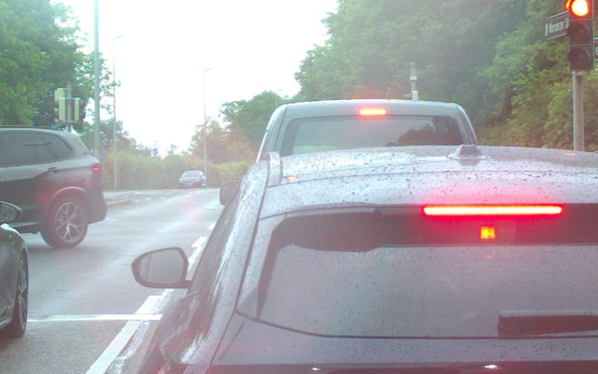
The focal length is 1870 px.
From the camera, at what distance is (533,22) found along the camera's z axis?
2512 inches

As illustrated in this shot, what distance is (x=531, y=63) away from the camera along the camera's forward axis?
5825cm

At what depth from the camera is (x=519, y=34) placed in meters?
63.6

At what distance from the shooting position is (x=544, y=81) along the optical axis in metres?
55.7
